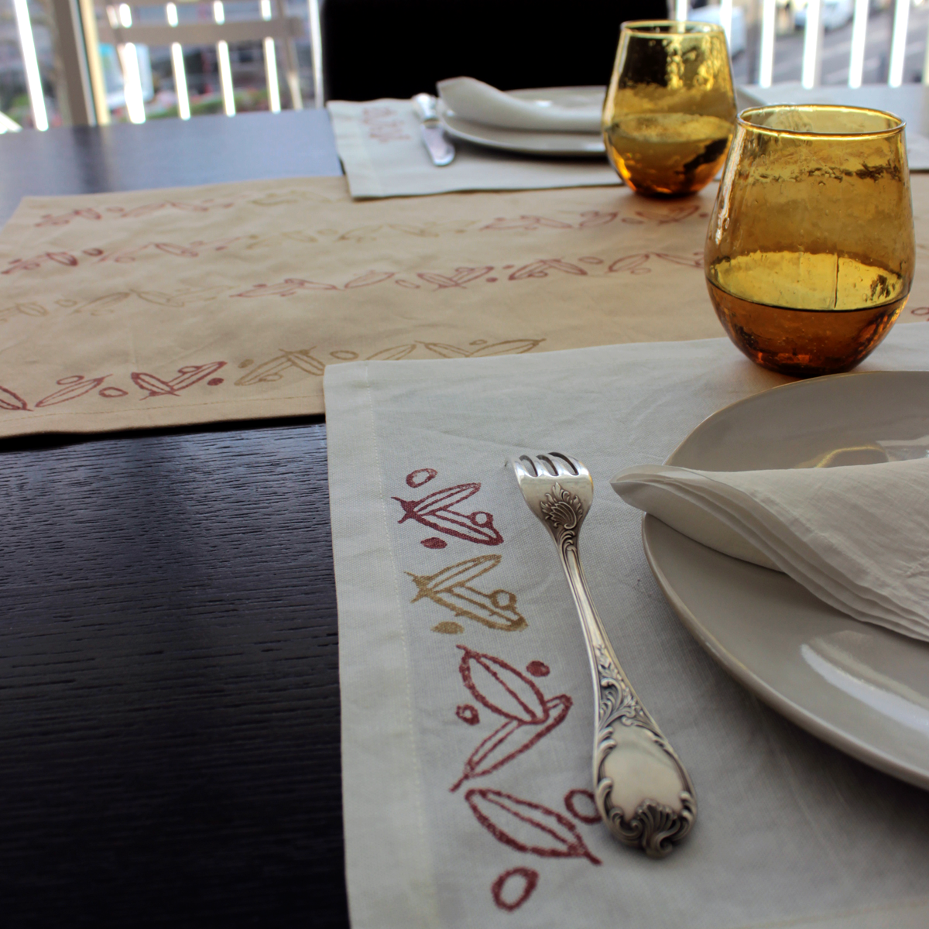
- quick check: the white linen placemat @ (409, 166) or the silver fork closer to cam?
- The silver fork.
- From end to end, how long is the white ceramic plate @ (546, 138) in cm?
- 23.3 cm.
